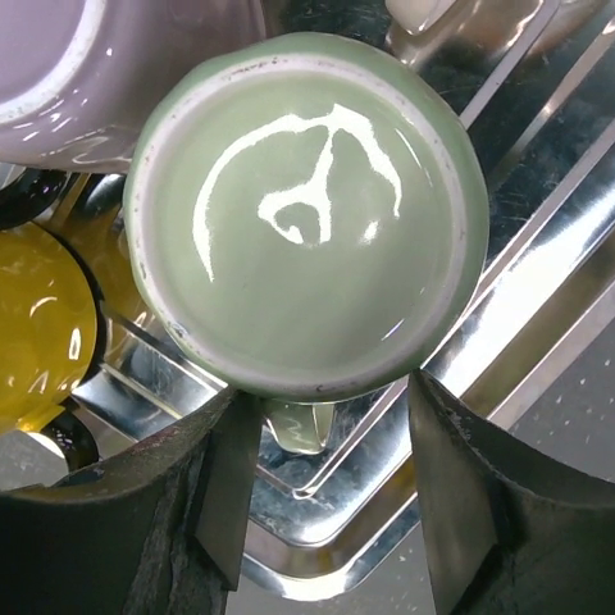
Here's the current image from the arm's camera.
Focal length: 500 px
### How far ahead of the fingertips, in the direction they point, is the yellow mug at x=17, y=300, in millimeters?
approximately 26 mm

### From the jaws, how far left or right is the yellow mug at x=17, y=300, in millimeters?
left by 103 mm

